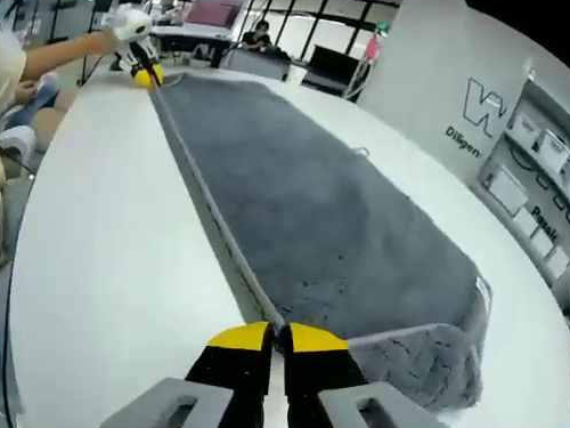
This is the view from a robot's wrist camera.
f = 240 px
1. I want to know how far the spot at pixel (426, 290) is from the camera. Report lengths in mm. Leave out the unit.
207
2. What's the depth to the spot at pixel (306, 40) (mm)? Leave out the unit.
3812
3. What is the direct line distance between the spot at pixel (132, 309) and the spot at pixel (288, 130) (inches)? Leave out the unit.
14.2
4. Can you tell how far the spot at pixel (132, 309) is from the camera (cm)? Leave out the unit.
10.9
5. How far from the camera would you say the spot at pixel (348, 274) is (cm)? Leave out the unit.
18.8
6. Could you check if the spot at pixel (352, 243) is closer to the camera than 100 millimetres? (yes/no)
No.
